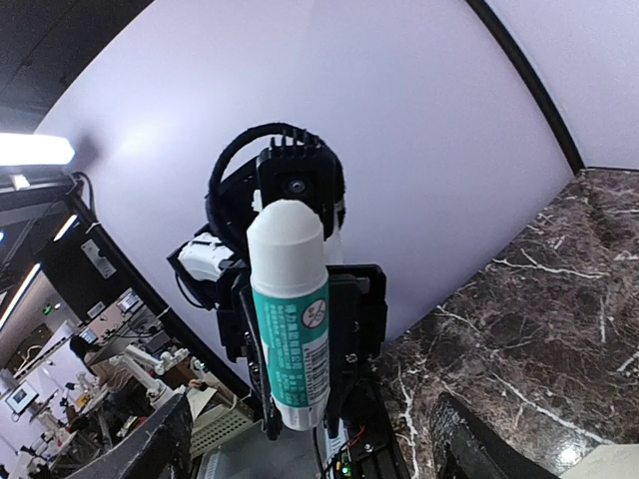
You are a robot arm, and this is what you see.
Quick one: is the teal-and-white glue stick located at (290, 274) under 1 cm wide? No.
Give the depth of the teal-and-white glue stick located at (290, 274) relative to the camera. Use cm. Close to 10 cm.
